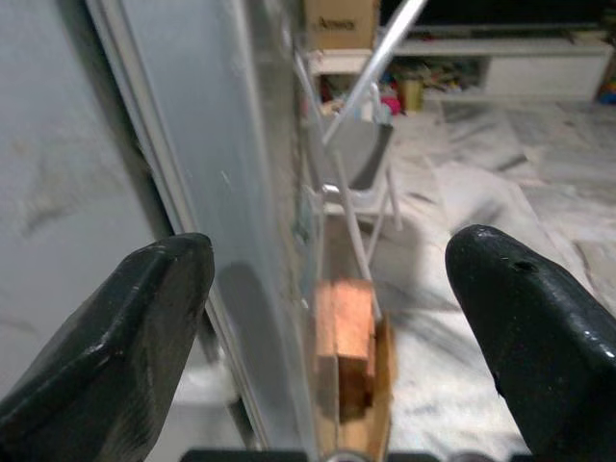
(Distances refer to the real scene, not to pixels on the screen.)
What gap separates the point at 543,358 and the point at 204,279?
0.240 feet

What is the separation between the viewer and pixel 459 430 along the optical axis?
82.4cm

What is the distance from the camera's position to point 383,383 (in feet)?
2.821

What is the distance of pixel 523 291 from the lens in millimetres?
72

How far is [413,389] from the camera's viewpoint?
890 mm

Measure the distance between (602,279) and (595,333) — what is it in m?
1.256

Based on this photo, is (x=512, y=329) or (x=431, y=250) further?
(x=431, y=250)

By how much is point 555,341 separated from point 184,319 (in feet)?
0.228

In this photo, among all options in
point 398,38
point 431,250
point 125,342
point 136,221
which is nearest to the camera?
point 125,342

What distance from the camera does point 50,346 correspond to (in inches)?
2.40

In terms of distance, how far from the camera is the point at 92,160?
4.63 inches

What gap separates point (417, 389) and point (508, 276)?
91.0 centimetres

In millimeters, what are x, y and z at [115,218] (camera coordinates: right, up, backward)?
(-62, 3, -125)

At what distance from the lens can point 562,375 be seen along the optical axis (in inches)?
2.49

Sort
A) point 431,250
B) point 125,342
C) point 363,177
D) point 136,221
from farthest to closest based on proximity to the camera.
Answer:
point 431,250 > point 363,177 > point 136,221 > point 125,342

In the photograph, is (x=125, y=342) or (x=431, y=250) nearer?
(x=125, y=342)

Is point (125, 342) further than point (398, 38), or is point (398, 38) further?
point (398, 38)

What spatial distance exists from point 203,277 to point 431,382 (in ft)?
3.017

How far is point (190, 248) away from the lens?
0.287 ft

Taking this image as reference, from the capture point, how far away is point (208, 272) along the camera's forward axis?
0.332 ft

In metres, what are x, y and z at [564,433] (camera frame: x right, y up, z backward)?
(0.041, -0.033, -0.064)

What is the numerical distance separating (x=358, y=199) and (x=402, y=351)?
1.276ft

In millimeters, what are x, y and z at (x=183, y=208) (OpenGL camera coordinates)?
(-40, 7, -126)
